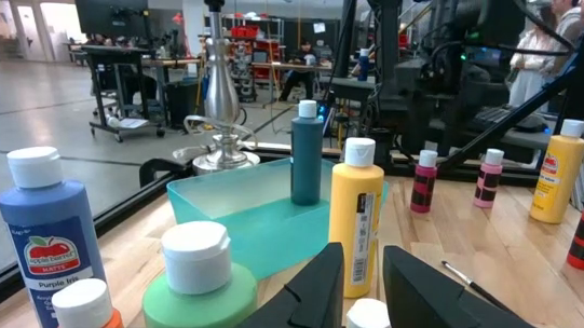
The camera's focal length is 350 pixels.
**Determine if the end effector, advanced 10 cm along its pointing direction, would still be short of the taller yellow bottle @ 356,174. Answer yes or no.**
Yes.

**How much left-right adjustment before the fingers are lined up with the teal bottle @ 306,124? Use a full sentence.**
Measured sideways from the fingers, the position of the teal bottle @ 306,124 is 5 cm left.

**Does the direction the gripper faces take it within 2 cm of the taller yellow bottle @ 356,174? Answer yes or no.**
No.

**How far forward, along the gripper's axis, is the teal bottle @ 306,124 from the tips of the jaws? Use a full sentence.**
The teal bottle @ 306,124 lies ahead of the gripper tips, along the gripper axis, by 42 cm.

